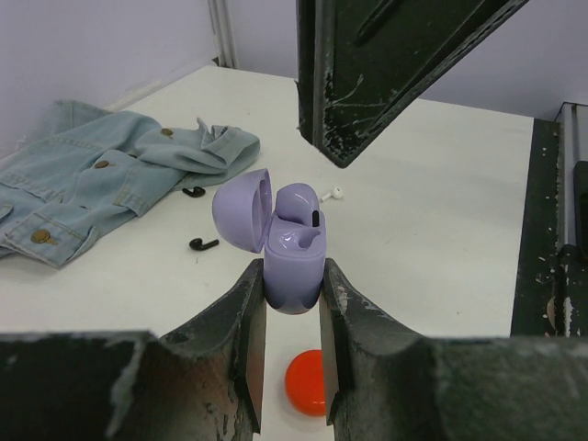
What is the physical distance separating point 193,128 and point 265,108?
0.135 m

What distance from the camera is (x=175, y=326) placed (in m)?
0.327

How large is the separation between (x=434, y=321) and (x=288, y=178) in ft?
0.863

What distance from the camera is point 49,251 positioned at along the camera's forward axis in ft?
1.214

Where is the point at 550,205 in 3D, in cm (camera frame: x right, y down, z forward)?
(31.6, -1.8, 44.7)

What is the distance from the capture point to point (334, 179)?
487 millimetres

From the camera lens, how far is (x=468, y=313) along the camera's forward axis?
12.82 inches

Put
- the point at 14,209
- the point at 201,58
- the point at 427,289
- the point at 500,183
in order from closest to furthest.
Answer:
1. the point at 427,289
2. the point at 14,209
3. the point at 500,183
4. the point at 201,58

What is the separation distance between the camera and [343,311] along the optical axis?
3.56 inches

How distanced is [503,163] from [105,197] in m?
0.531

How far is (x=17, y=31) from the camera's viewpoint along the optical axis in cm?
51.1

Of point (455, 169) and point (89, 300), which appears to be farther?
point (455, 169)

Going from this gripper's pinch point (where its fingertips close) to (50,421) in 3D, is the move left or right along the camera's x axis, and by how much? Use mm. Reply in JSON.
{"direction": "left", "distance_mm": 18}

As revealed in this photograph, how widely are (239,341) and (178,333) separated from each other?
0.045ft

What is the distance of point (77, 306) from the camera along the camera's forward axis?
0.348 meters

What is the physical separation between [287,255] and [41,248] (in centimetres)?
37.4

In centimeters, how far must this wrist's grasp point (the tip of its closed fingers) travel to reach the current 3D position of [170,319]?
23.1

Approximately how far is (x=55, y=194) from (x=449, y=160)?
1.743 ft

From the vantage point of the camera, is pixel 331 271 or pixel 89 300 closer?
pixel 331 271

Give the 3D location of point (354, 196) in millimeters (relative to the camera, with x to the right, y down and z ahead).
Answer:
(69, -30, 458)

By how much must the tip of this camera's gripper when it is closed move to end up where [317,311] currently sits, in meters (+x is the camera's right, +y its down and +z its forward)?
(0.019, 0.066, 0.184)

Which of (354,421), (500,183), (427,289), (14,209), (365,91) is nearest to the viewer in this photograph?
(354,421)

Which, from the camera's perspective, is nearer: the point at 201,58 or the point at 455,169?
the point at 455,169

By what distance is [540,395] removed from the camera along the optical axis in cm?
3.1

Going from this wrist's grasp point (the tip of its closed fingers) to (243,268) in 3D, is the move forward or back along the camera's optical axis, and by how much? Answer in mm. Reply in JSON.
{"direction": "forward", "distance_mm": 226}

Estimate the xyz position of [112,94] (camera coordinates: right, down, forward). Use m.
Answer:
(-0.352, -0.236, 0.667)

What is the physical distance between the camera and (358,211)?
1.430 feet
